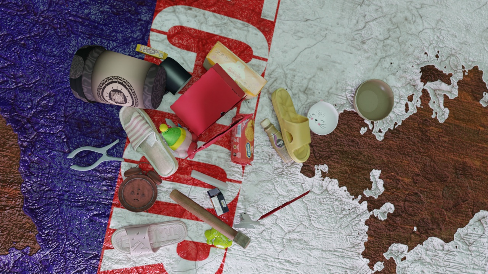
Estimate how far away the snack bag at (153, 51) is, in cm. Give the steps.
Edges: (136, 47), (167, 57)
True size across the line of sight ~ 10.5 cm
Apparent size = sqrt((167 - 136)**2 + (57 - 47)**2) = 33 px
Focal length ~ 350 px
Depth = focal length * true size / apparent size = 350 * 10.5 / 33 = 111.4 cm
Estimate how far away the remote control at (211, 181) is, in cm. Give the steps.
Edges: (191, 172), (227, 187)
True size across the line of sight ~ 13.0 cm
Apparent size = sqrt((227 - 191)**2 + (187 - 172)**2) = 39 px
Depth = focal length * true size / apparent size = 350 * 13.0 / 39 = 116.7 cm
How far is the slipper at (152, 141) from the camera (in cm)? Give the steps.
Edges: (125, 106), (168, 176)
True size across the line of sight ~ 25.7 cm
Apparent size = sqrt((168 - 125)**2 + (176 - 106)**2) = 82 px
Depth = focal length * true size / apparent size = 350 * 25.7 / 82 = 109.7 cm
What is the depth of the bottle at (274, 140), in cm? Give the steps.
Edges: (264, 118), (289, 162)
True size across the line of sight ~ 17.1 cm
Apparent size = sqrt((289 - 264)**2 + (162 - 118)**2) = 51 px
Depth = focal length * true size / apparent size = 350 * 17.1 / 51 = 117.4 cm
